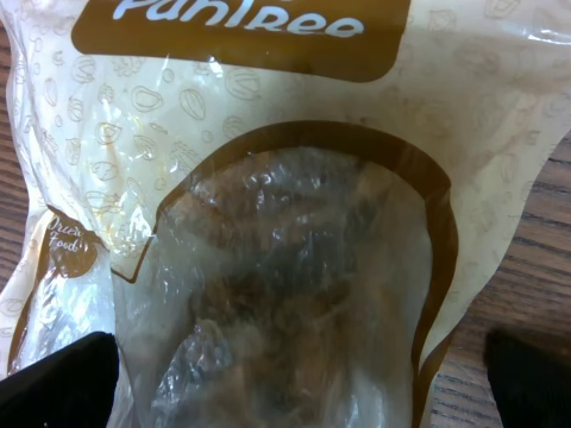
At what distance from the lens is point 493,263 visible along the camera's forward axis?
9.0 centimetres

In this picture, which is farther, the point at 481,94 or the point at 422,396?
the point at 422,396

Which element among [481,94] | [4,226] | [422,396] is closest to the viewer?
[481,94]

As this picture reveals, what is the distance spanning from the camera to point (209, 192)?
8.1 centimetres

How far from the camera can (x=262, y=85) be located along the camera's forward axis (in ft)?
0.251

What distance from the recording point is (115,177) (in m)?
0.089

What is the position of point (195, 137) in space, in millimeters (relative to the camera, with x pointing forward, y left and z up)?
(81, 19, 16)

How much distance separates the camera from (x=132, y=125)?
0.085 m

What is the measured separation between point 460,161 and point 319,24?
39 millimetres

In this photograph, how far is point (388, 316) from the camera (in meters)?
0.084

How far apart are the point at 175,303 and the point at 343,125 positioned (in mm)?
52

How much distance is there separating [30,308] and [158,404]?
0.052 metres

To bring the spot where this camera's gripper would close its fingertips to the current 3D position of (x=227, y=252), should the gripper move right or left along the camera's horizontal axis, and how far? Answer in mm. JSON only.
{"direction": "left", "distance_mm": 17}

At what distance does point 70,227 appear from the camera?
106 millimetres

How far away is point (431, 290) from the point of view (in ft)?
0.288

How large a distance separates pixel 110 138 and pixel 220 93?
0.028 m

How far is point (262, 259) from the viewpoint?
81 mm

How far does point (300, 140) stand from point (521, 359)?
0.215 ft

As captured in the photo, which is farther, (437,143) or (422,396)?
(422,396)

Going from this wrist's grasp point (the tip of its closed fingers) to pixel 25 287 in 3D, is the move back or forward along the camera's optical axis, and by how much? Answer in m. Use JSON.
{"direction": "forward", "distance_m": 0.019}

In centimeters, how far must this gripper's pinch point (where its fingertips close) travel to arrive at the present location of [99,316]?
5.5

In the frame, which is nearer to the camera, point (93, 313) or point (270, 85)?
point (270, 85)

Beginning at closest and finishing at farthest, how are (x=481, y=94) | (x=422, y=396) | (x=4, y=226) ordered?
(x=481, y=94) → (x=422, y=396) → (x=4, y=226)

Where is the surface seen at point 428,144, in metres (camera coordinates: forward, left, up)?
(0.074, -0.028, 0.014)

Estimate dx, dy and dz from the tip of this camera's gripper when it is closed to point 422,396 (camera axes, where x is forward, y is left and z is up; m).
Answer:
(0.002, -0.030, -0.012)

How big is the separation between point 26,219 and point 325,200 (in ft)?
0.354

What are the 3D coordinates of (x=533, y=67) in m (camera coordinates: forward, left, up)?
(0.070, -0.047, 0.028)
